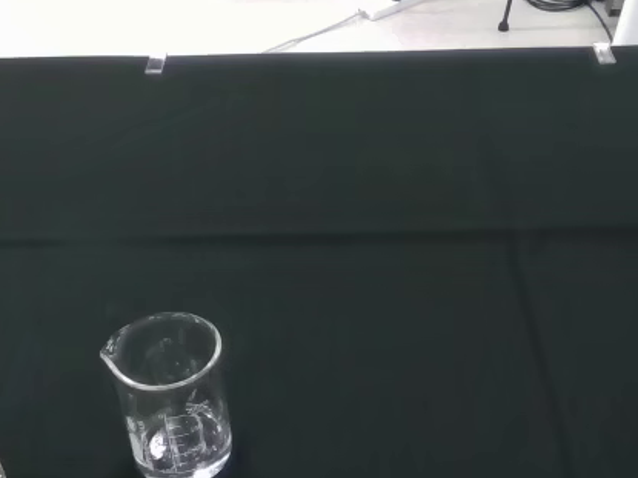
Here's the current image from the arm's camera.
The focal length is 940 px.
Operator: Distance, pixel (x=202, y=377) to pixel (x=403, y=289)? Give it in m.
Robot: approx. 0.241 meters
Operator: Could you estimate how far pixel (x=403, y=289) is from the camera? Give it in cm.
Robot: approx. 75.0 centimeters
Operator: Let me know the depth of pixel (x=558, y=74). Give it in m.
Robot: approx. 1.020 meters
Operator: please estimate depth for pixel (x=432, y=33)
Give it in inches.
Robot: approx. 104.0 inches
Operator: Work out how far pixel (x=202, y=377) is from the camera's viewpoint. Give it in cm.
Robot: approx. 55.7 centimeters
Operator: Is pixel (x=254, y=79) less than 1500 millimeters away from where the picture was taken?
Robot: yep
